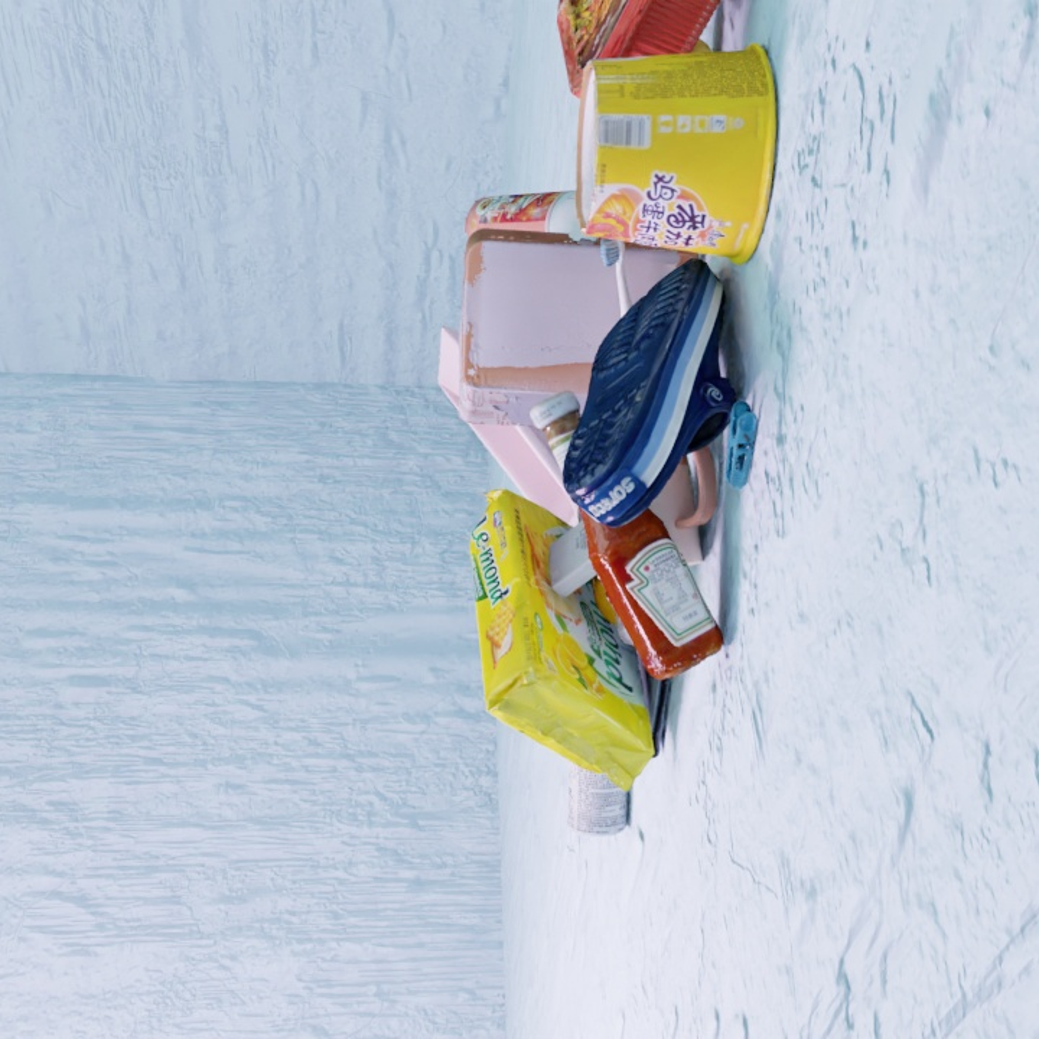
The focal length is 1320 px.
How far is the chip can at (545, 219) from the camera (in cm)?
122.9
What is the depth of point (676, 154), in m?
0.795
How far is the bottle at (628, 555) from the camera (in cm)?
90.2
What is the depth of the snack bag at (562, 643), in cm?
110.3
